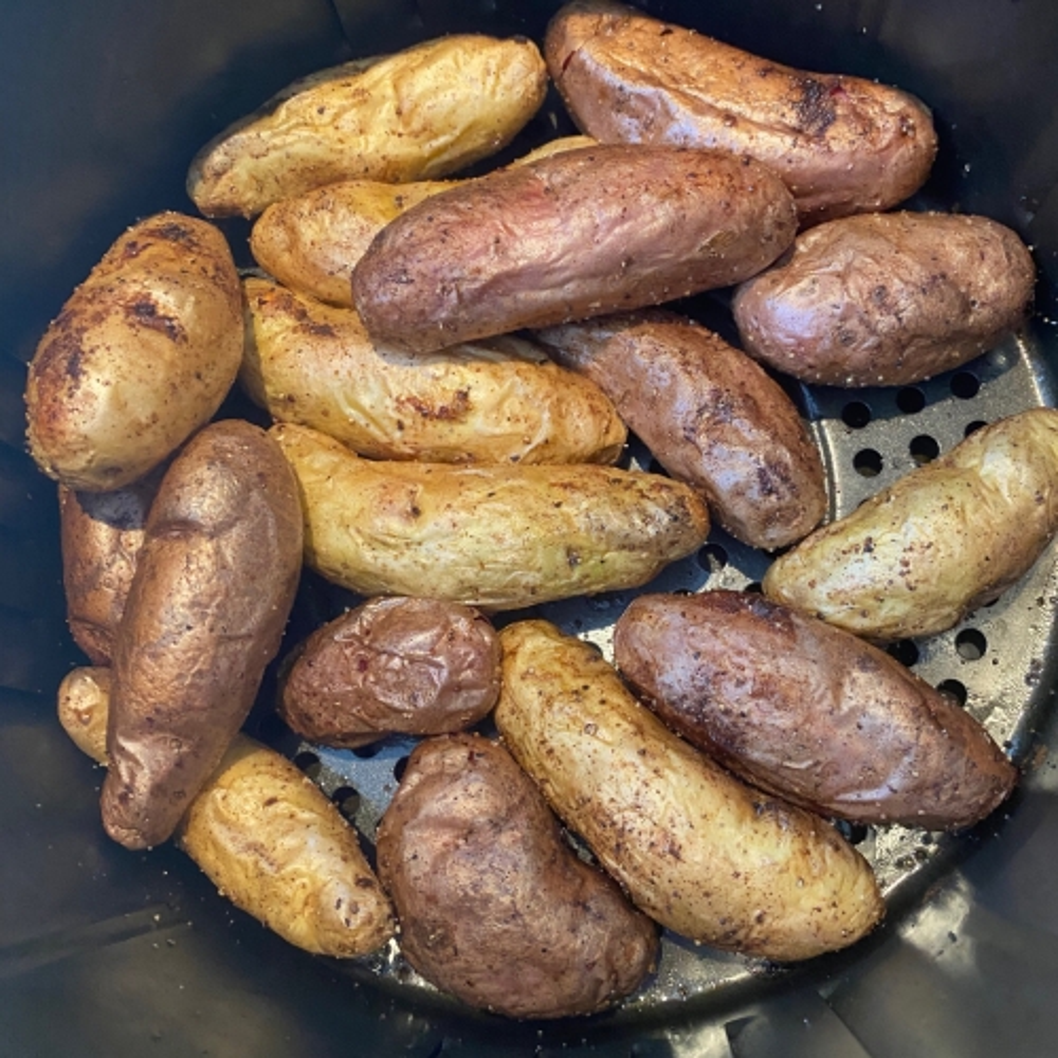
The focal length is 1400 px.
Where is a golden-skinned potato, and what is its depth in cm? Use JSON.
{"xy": [487, 527], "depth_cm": 29.6}
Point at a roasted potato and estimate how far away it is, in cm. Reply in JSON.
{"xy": [570, 244], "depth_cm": 29.3}
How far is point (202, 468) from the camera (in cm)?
28.8
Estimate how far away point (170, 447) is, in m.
0.297
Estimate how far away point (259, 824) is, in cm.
29.6
